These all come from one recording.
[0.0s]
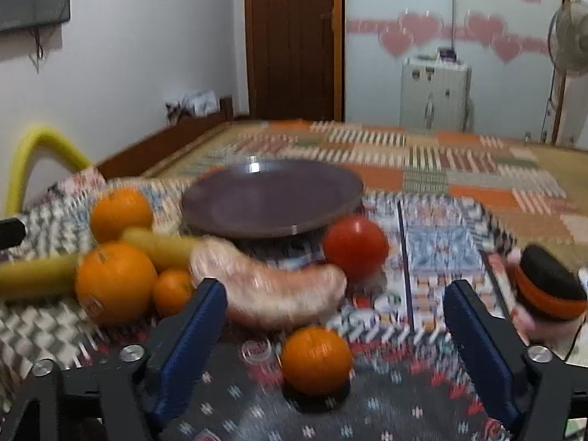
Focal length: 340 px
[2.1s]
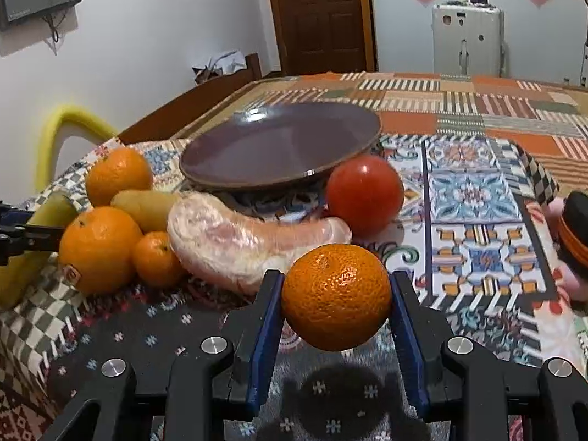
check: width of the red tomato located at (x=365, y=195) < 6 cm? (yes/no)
Yes.
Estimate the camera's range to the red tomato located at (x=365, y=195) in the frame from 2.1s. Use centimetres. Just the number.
19.3
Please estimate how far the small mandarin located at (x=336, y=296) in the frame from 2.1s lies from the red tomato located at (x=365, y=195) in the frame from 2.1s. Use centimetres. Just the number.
10.2
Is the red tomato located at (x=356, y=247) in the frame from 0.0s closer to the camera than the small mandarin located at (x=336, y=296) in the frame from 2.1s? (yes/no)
No.
